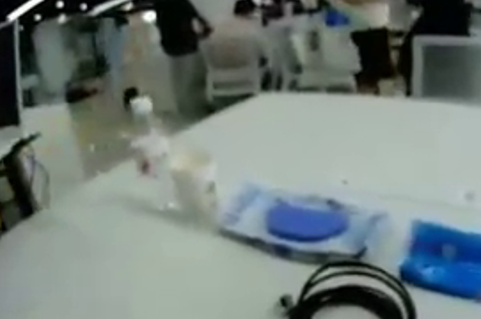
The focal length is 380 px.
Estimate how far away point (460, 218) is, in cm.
45.5
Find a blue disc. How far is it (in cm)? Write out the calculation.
Position in the image: (297, 224)
Edge pixels: (266, 219), (347, 225)
Span in the image = sqrt((347 - 266)^2 + (225 - 219)^2) = 81 px
True span ≈ 10.4 cm
Depth = focal length * true span / span in the image = 380 * 10.4 / 81 = 48.8 cm
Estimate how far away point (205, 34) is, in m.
3.031
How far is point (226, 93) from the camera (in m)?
3.112
